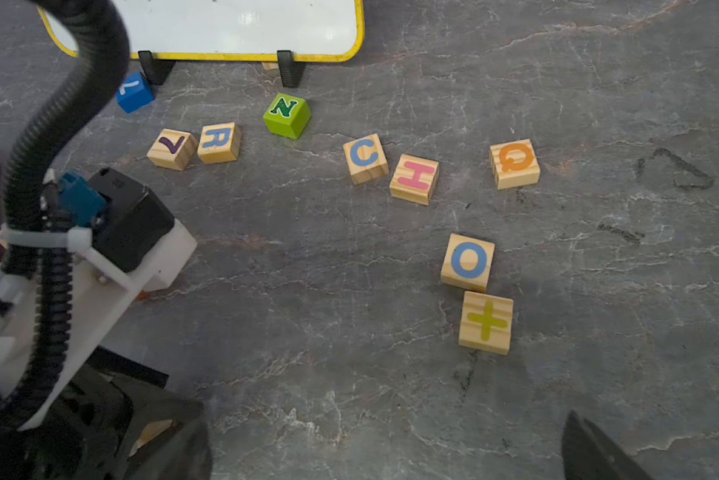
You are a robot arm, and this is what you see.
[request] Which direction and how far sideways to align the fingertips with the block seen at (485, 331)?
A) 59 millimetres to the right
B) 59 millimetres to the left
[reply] A
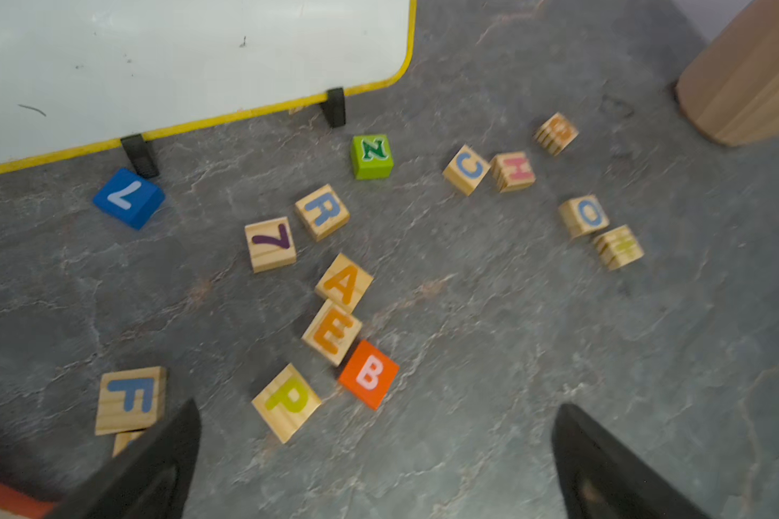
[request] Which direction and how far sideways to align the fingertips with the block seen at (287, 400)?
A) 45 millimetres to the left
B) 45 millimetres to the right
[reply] A
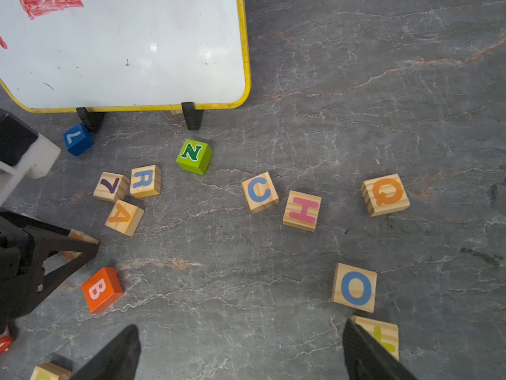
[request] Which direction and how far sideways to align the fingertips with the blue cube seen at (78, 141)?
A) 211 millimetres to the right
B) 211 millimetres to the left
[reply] B
